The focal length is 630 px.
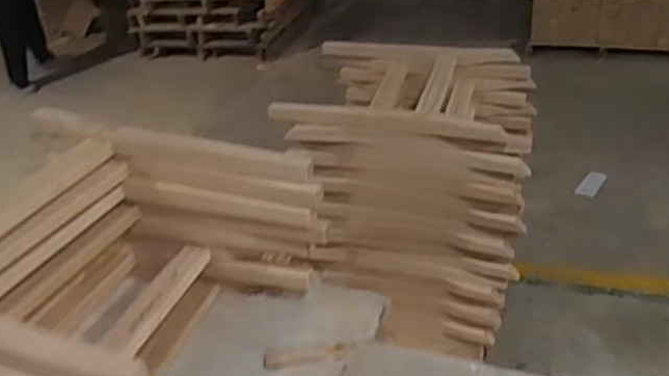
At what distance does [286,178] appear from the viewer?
3.468 feet

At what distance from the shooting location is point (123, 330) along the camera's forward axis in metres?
1.041

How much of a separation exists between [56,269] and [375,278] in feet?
3.370

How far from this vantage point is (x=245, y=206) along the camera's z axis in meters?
1.102

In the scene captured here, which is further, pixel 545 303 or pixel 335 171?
pixel 545 303

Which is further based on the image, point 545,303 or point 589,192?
point 589,192

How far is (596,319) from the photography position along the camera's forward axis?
6.753 feet

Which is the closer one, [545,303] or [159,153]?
[159,153]

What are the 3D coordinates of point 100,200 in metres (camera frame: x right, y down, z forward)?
(-0.424, 0.024, 1.154)

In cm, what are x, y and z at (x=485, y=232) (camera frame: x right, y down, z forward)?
(39.3, 11.5, 164.3)

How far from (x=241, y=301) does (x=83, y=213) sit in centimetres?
33.4

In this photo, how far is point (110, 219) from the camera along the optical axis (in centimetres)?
117.4

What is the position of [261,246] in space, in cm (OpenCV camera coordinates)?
(-13.2, 10.6, 114.7)

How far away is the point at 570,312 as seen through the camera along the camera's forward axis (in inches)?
81.47

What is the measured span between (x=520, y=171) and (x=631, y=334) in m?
0.864

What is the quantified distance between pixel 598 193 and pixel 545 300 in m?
0.790

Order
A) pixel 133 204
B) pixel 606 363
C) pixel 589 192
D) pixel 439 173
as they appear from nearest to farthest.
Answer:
pixel 133 204 < pixel 439 173 < pixel 606 363 < pixel 589 192

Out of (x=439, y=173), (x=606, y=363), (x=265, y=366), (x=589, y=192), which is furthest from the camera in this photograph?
(x=589, y=192)

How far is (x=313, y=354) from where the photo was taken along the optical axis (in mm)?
1085

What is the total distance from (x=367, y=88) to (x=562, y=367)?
106.6 centimetres

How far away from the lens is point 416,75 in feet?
6.585

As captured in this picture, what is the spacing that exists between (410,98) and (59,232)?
124.0 centimetres

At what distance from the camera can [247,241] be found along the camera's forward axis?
1.152m
